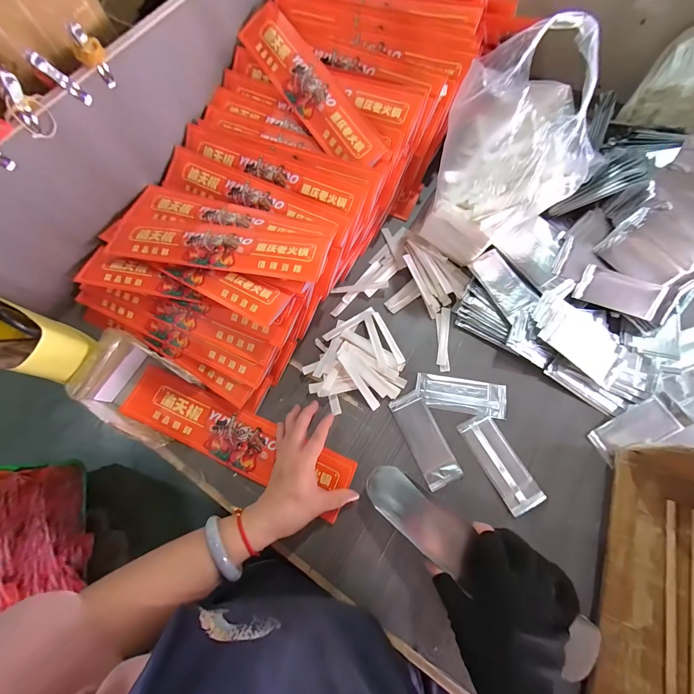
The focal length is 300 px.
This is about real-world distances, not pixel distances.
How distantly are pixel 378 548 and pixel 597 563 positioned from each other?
25.9 cm

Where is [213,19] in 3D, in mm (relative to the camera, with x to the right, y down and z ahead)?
(-199, -489, 451)

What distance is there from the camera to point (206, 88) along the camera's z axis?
1.626ft

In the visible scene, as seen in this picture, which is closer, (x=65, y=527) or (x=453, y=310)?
(x=453, y=310)

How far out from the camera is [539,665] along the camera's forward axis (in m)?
0.252

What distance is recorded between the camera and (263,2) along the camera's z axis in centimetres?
48.7

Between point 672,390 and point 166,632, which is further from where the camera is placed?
point 672,390

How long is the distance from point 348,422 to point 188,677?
277mm

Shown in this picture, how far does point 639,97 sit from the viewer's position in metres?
0.497

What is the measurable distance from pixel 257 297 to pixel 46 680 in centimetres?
35.4

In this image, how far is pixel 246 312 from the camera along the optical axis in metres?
0.401

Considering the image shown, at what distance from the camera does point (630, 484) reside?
14.38 inches

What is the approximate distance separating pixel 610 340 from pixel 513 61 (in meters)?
0.363

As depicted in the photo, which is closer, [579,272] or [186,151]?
[579,272]

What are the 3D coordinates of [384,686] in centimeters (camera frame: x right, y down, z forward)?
(2.9, 26.0, 23.1)

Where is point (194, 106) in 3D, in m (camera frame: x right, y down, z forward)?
(-0.250, -0.393, 0.495)

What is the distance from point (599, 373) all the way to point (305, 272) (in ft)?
1.381

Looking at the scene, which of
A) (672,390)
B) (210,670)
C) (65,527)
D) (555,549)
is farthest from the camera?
(65,527)

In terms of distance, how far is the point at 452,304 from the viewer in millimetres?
469

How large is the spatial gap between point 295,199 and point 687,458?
57.8 cm

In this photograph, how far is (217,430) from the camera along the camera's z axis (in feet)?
1.403

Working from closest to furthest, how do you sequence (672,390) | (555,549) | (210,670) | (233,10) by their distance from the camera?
(210,670) < (555,549) < (672,390) < (233,10)

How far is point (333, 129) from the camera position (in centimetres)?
44.3
